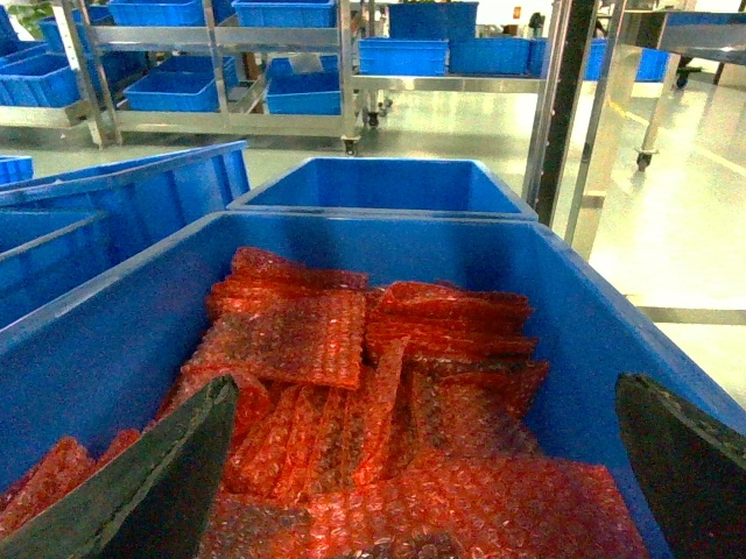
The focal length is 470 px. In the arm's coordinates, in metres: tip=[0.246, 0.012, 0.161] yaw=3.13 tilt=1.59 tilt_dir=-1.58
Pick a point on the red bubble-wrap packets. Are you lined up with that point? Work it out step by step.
Red bubble-wrap packets: at (385, 386)
Where the gripper would land, going straight down: below the image
Offset right in the image ≈ -0.006 m
Offset up in the image ≈ 0.180 m
Image right, in the arm's axes = (cos(yaw), sin(yaw)) = (cos(3.13), sin(3.13)) = (-1.000, 0.012)
Image up, in the arm's axes = (-sin(yaw), cos(yaw)) = (-0.012, -1.000)
Move = offset right × image right + offset up × image up = -0.006 × (-1.000, 0.012) + 0.180 × (-0.012, -1.000) = (0.004, -0.180) m
New position = tip + move = (0.246, 0.012) + (0.004, -0.180) = (0.250, -0.168) m
Distance to move = √(0.004² + (-0.180)²) = 0.180 m
Lined up (within 0.02 m)? 0.180 ≥ 0.02, so no
